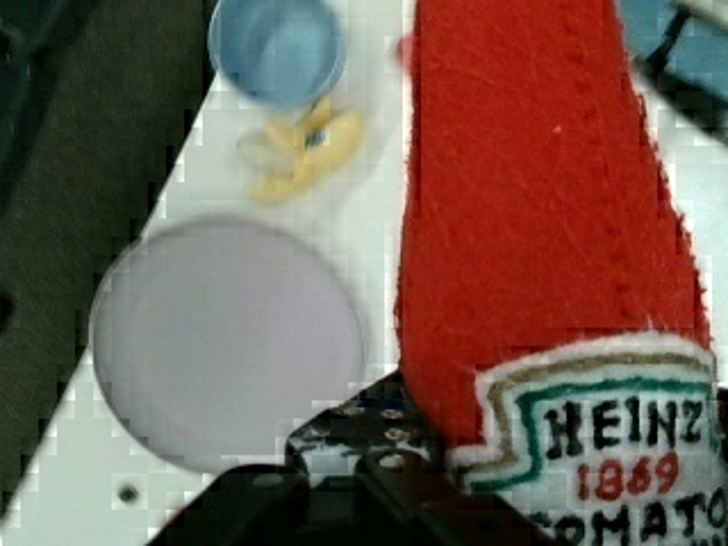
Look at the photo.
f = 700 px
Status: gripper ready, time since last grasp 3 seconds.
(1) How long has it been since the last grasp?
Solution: 3 seconds
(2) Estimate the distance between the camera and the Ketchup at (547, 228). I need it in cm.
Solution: 15.6 cm
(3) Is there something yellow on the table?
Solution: Yes, there is a yellow object on the table.
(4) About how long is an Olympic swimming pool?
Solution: 50 metres
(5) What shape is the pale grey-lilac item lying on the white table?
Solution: It is round.
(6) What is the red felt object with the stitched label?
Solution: It is a felt model of a ketchup bottle.
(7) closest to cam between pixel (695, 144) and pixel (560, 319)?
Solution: pixel (560, 319)
